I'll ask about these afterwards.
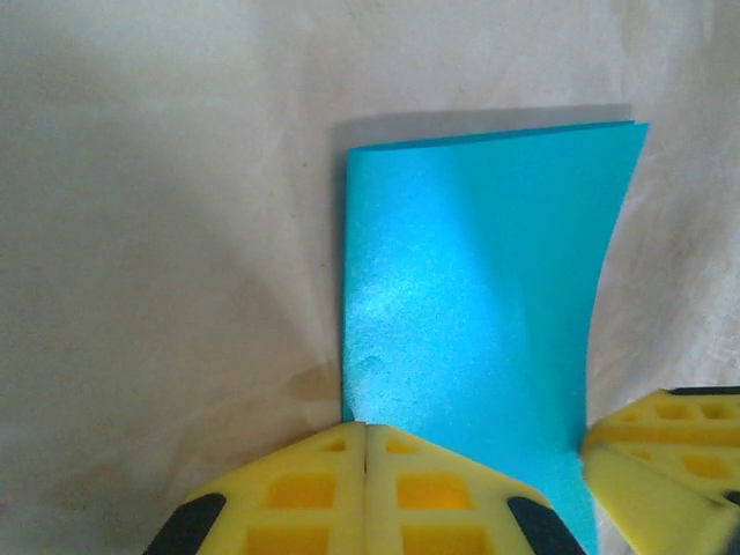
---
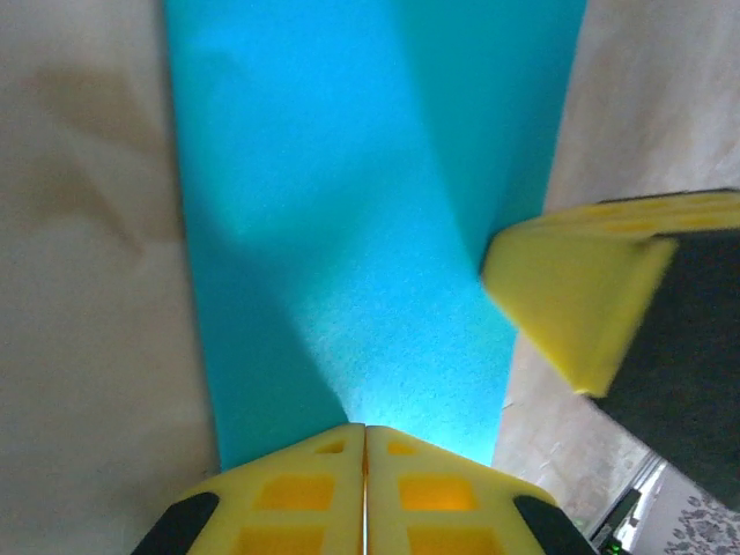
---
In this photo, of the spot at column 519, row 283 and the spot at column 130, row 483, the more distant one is the spot at column 519, row 283.
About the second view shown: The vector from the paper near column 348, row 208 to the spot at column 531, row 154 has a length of 0.059 metres.
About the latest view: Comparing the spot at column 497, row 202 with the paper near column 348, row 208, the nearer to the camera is the paper near column 348, row 208.
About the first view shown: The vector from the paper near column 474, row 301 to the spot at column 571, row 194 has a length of 0.040 metres.
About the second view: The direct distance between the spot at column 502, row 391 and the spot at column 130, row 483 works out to 0.113 metres.
